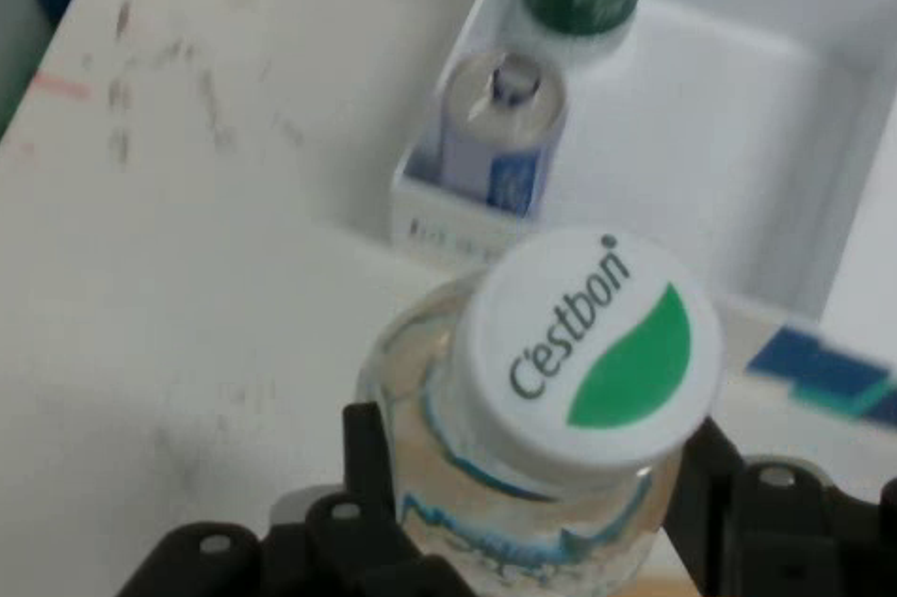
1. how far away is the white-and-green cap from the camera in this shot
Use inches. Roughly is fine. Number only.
6
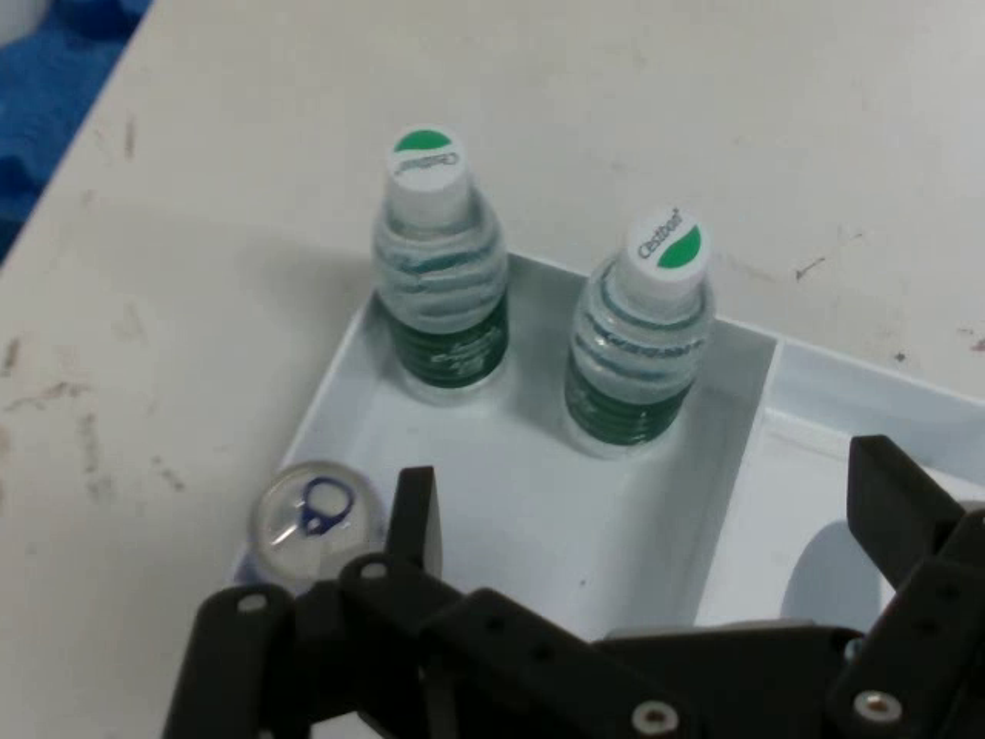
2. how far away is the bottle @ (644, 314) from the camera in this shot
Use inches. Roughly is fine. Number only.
14
